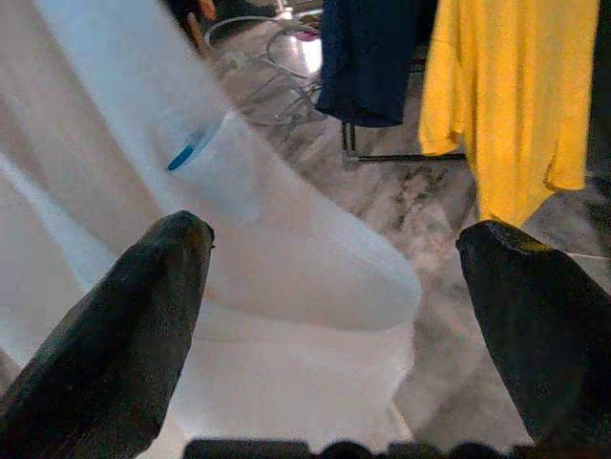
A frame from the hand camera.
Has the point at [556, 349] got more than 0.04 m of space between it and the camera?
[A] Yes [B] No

[A]

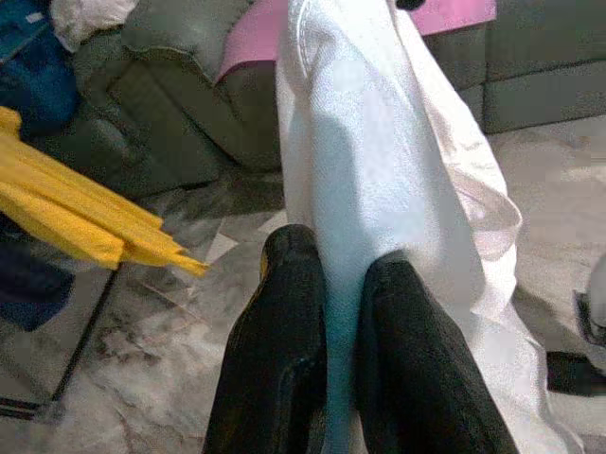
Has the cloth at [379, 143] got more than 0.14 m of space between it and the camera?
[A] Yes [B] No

[B]

